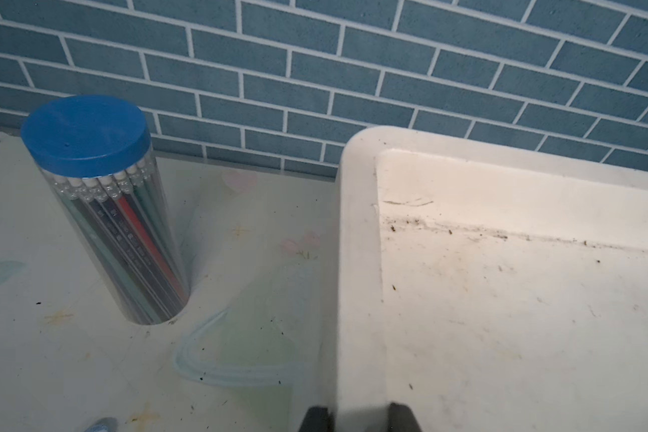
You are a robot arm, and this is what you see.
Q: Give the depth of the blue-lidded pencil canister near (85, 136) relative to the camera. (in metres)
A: 0.215 metres
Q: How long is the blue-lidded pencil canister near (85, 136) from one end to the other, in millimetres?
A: 203 millimetres
